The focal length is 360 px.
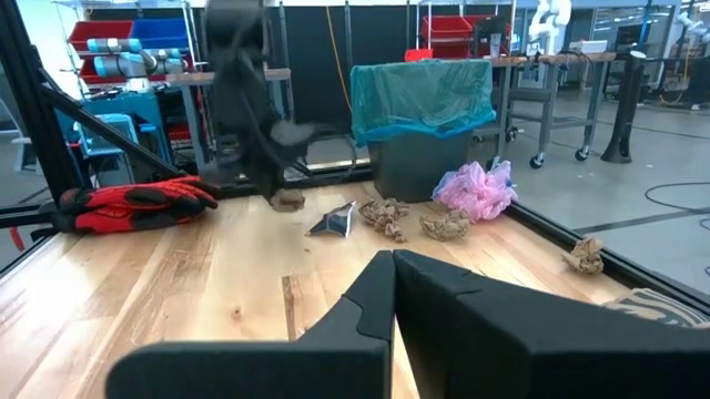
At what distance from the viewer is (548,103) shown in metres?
3.170

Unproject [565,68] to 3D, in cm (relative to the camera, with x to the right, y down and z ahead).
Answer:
(182.2, -117.2, 310.8)

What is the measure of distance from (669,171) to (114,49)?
4.312m

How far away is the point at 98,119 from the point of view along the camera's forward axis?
0.634 m

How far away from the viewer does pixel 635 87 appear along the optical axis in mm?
3191

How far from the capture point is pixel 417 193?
0.632 meters

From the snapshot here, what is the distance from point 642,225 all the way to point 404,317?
8.791 feet

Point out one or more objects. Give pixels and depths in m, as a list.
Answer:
- dark scrap (334, 223): 0.554 m

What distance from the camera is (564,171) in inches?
123.75

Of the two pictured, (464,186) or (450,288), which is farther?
(464,186)

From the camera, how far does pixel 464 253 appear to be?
473mm

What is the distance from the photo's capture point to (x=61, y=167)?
62.7cm

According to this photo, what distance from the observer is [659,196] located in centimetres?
252.9

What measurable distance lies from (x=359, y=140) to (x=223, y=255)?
27.4 cm

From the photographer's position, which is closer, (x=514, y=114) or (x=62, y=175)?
(x=62, y=175)

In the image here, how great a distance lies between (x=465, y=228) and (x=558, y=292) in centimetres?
16.0

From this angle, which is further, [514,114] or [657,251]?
[514,114]

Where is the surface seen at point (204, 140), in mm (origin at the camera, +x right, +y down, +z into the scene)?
(-1128, -464, 2668)
